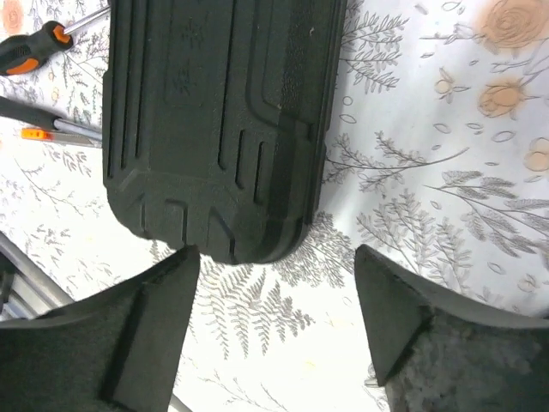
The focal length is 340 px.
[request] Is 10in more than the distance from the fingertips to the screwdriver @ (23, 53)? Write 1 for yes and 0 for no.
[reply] 0
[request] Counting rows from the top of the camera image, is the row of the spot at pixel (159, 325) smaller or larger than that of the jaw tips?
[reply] larger
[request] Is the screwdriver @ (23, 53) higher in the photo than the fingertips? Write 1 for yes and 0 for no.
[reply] 1
